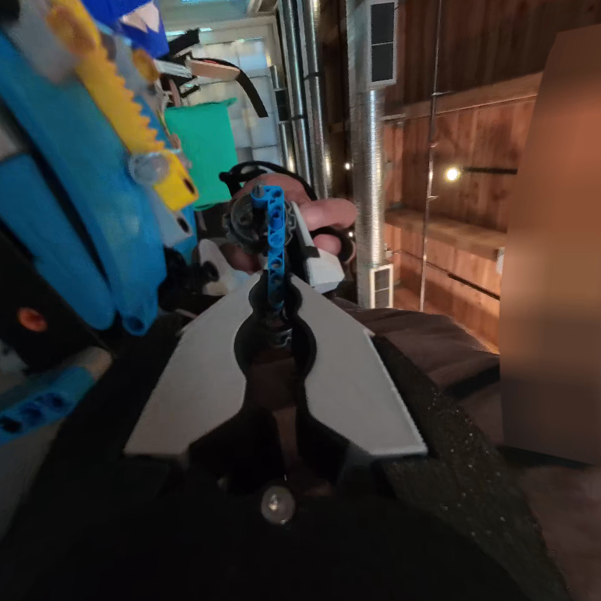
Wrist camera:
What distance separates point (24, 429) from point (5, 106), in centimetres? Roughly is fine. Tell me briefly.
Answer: Around 7 cm.
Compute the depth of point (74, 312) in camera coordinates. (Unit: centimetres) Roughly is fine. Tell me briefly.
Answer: Looks like 7 cm.
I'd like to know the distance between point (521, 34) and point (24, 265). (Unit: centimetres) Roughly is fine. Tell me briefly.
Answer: Estimated: 373 cm.
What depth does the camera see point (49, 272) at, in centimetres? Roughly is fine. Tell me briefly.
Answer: Its depth is about 7 cm.
